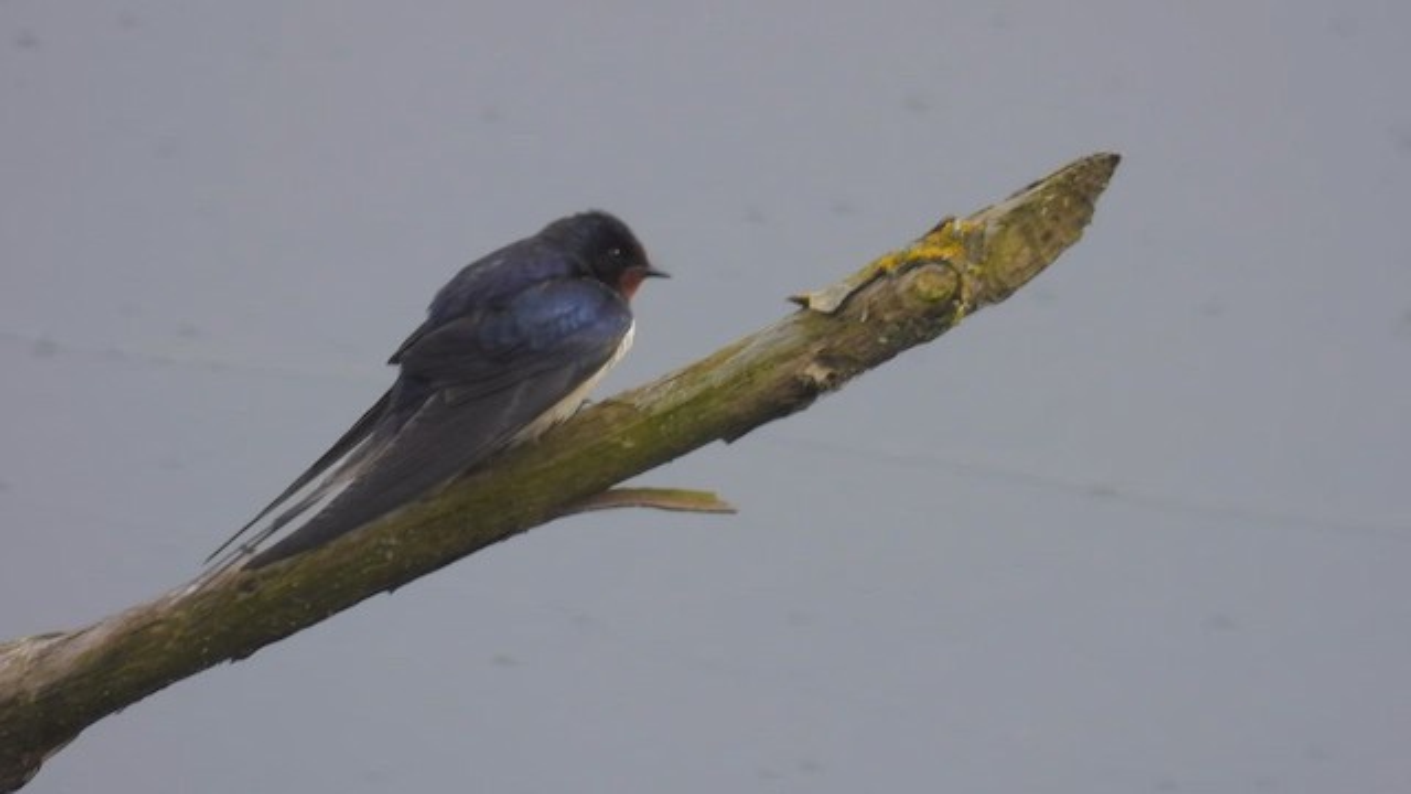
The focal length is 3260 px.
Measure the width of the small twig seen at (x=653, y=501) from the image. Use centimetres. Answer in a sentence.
The width of the small twig seen at (x=653, y=501) is 0.6 cm.
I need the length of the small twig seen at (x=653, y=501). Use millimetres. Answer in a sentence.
The real-world length of the small twig seen at (x=653, y=501) comes to approximately 49 mm.
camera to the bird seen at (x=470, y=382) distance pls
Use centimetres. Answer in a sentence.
Looking through the camera, the bird seen at (x=470, y=382) is about 93.4 cm away.
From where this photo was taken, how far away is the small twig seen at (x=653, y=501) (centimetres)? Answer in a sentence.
Measured from the camera, the small twig seen at (x=653, y=501) is 94.4 cm away.
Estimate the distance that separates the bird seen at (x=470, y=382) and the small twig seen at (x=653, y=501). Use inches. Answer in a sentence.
Measured point to point, the bird seen at (x=470, y=382) and the small twig seen at (x=653, y=501) are 2.5 in apart.
